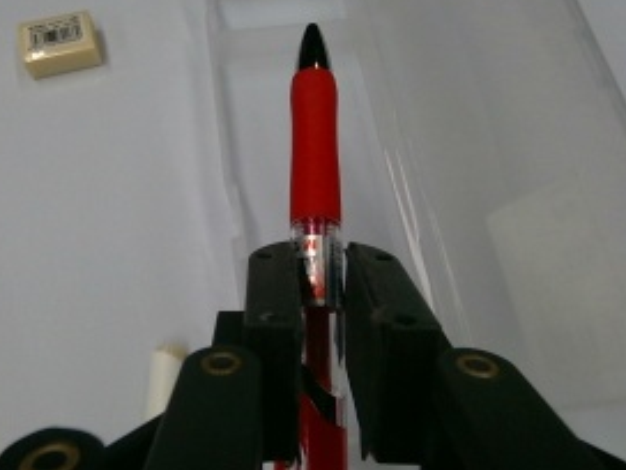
Seen from the camera, does the red pen seen at 314,171 have to move closer or farther to get over to the eraser seen at 56,38?
A: closer
B: farther
Answer: B
Would a finger opening of 0.02 m be too small for the eraser seen at 56,38?
A: Yes
B: No
Answer: A
To bring the red pen seen at 314,171 to the eraser seen at 56,38, is the motion to the right or to the left in the image?
A: right
B: left
Answer: B
